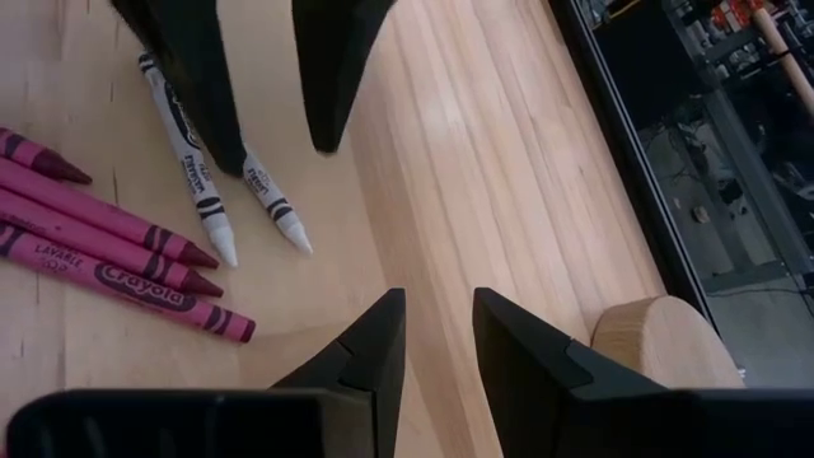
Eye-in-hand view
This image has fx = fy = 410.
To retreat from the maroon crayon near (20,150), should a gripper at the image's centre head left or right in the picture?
right
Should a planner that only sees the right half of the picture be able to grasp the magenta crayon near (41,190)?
no
